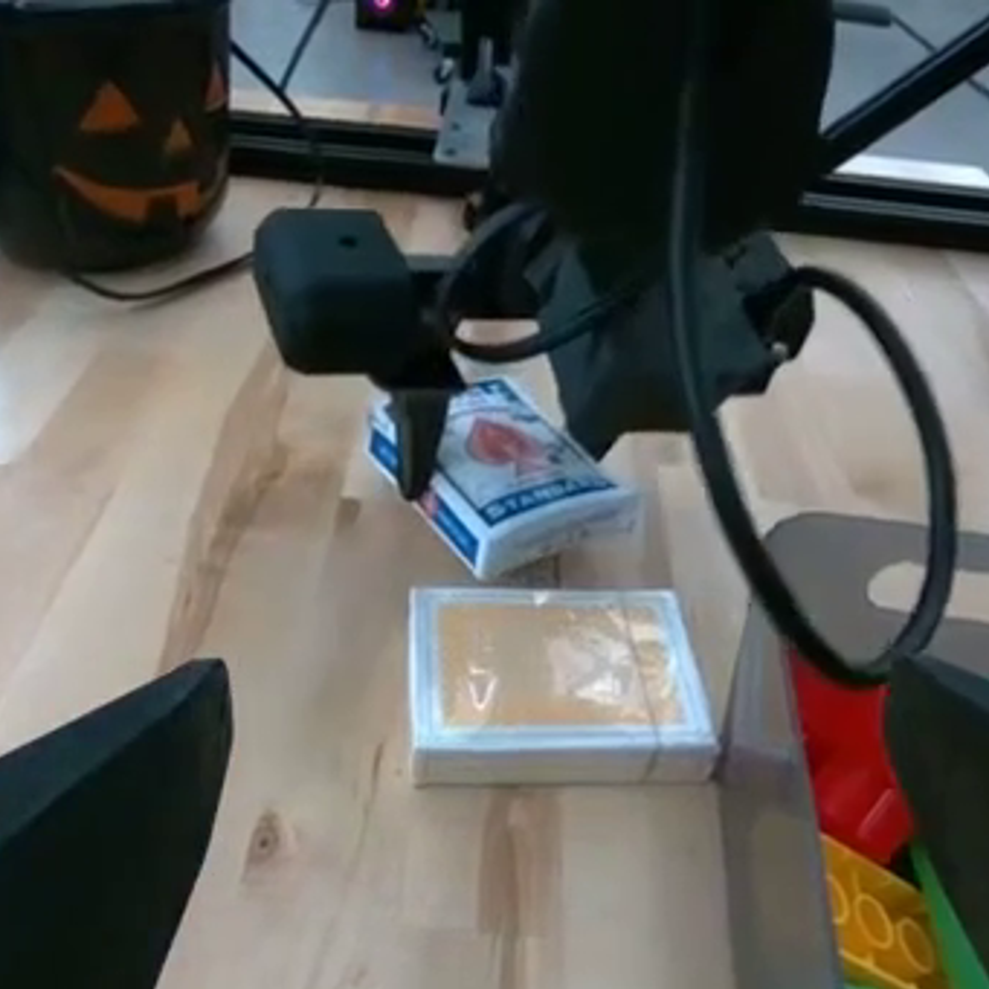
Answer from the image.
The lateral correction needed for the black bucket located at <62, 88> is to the left.
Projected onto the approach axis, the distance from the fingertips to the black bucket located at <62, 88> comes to 0.367 m.
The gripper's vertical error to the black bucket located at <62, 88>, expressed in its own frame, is 0.099 m up.
